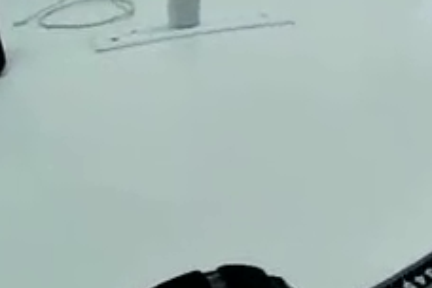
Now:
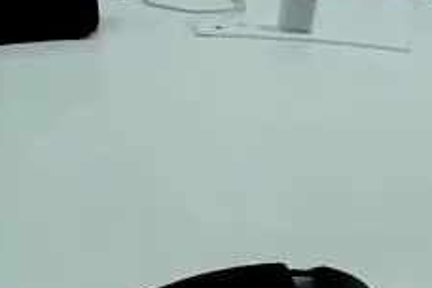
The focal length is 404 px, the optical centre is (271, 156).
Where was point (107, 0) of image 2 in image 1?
[7, 32]
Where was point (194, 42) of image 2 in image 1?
[96, 58]
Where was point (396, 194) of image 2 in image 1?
[297, 167]
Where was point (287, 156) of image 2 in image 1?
[198, 154]
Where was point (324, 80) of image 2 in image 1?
[220, 71]
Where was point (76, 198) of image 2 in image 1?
[36, 235]
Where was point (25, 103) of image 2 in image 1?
out of view
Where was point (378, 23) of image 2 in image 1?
out of view
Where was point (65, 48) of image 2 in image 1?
out of view
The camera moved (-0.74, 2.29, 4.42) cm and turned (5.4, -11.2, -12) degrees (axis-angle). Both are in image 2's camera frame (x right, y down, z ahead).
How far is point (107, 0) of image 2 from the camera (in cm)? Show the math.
Same point in image 1: (7, 32)
Lens distortion: too large to triangulate
Depth ~ 54.7 cm
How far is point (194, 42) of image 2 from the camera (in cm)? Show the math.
Same point in image 1: (96, 58)
Lens distortion: too large to triangulate
Depth ~ 42.8 cm
